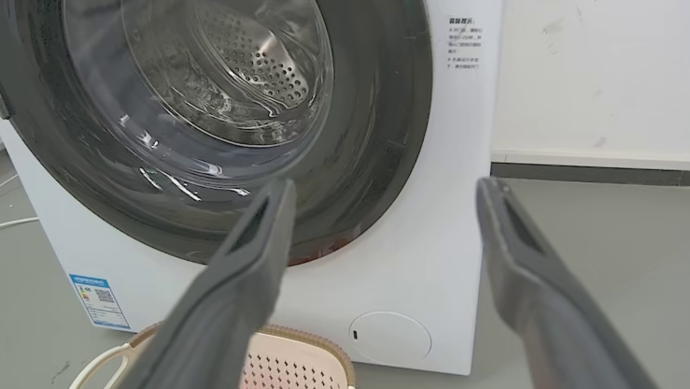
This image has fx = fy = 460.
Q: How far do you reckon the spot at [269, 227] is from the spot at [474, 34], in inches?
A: Just about 14.3 in.
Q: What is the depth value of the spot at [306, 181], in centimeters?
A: Depth: 51.1 cm.
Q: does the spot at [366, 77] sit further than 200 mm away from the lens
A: Yes.
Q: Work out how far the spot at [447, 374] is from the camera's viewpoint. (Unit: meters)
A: Estimated at 0.702 m.
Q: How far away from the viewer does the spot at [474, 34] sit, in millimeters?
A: I'd say 399 mm.
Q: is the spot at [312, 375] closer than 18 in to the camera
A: No.
